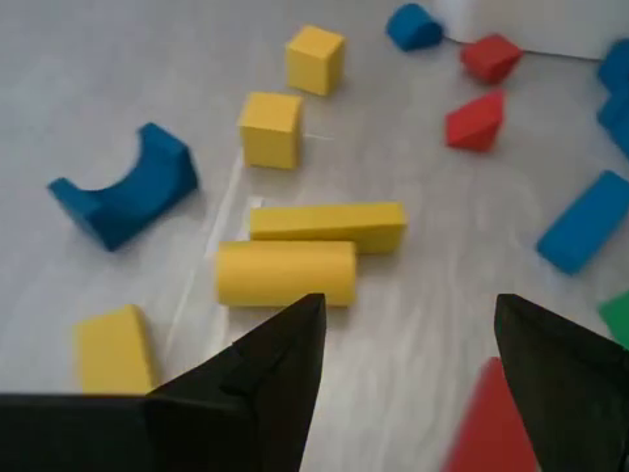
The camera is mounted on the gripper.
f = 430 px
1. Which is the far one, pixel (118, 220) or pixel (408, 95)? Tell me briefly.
Pixel (408, 95), I'd say.
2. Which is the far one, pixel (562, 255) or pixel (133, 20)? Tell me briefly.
Pixel (133, 20), I'd say.
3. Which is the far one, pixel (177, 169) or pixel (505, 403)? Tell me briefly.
Pixel (177, 169), I'd say.
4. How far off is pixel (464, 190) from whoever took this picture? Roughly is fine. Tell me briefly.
Roughly 10 in.
